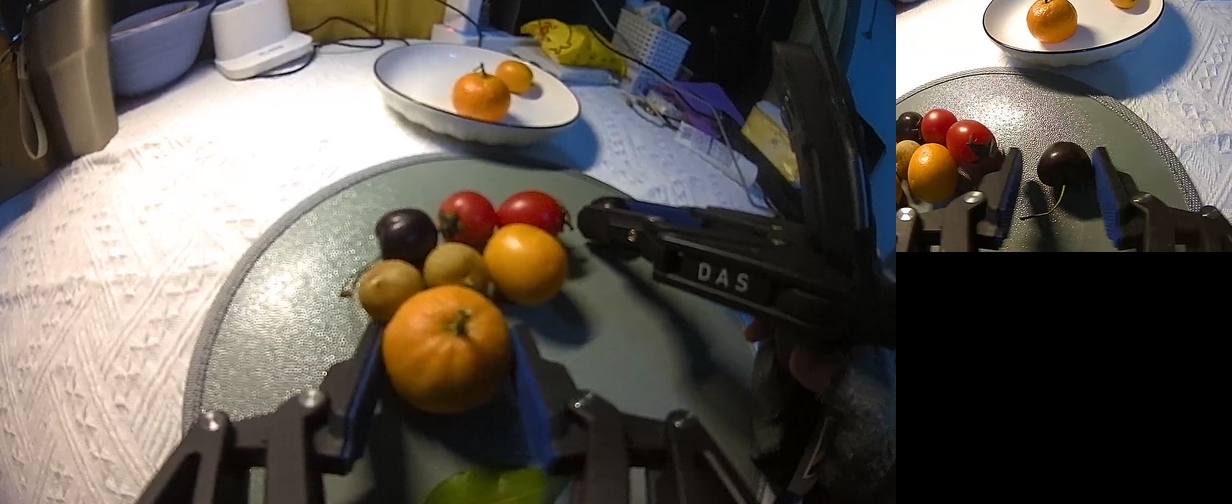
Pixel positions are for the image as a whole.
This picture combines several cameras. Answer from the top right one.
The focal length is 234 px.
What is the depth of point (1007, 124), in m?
0.159
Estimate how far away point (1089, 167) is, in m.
0.115
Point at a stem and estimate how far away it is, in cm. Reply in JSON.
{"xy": [1051, 211], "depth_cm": 11.4}
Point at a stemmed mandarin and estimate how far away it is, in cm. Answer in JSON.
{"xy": [1051, 19], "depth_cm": 18.2}
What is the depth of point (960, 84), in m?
0.196
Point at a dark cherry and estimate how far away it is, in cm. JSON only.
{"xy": [1064, 163], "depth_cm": 11.0}
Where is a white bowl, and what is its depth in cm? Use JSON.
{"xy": [1151, 19], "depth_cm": 17.9}
